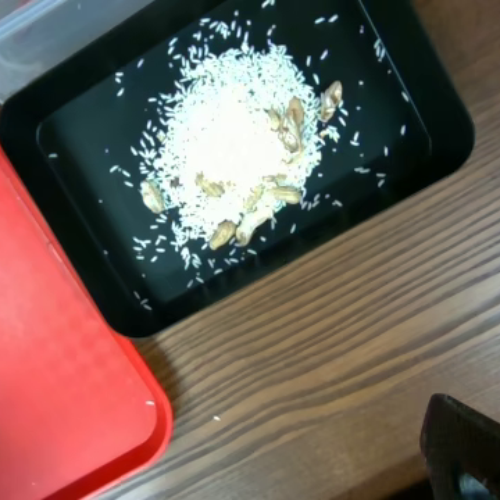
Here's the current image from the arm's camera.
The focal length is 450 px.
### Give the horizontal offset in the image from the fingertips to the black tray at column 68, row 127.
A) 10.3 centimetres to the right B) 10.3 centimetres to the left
B

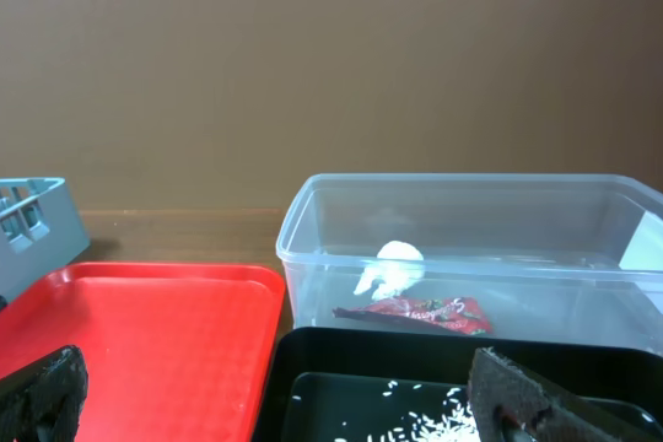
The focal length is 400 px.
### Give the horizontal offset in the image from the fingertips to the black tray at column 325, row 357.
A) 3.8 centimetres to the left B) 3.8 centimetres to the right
B

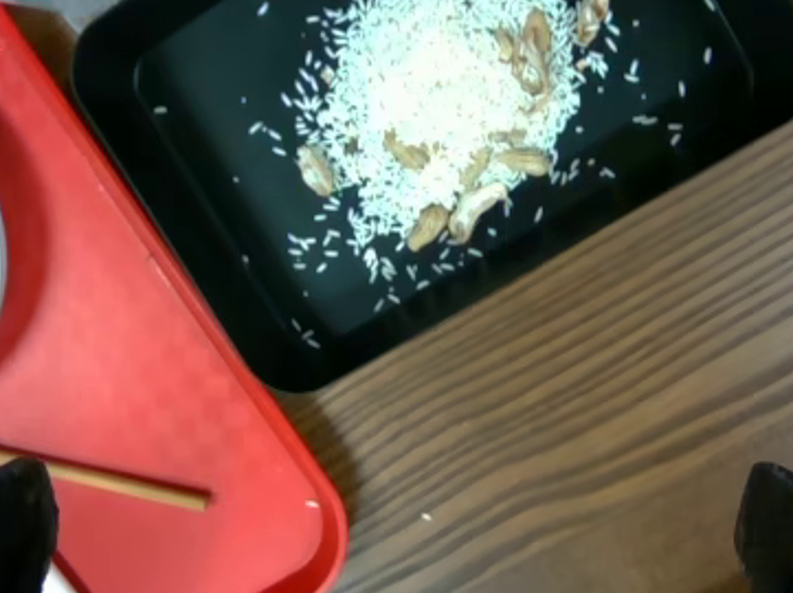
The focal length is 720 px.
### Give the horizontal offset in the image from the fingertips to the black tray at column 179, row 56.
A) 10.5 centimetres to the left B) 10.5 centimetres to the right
A

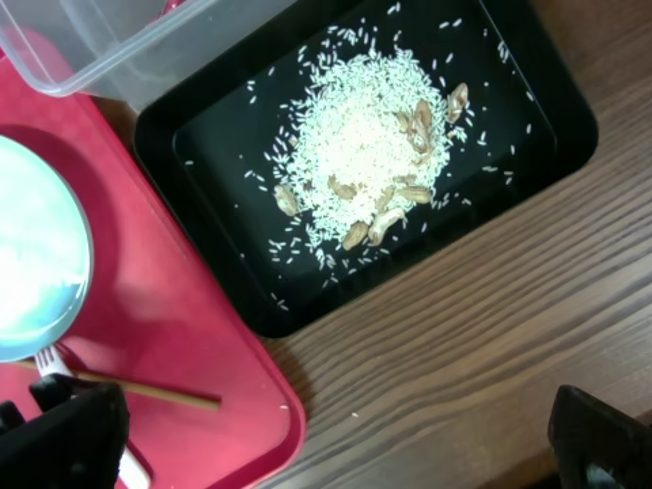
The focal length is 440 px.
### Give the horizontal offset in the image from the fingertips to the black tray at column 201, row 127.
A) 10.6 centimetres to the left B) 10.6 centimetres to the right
A

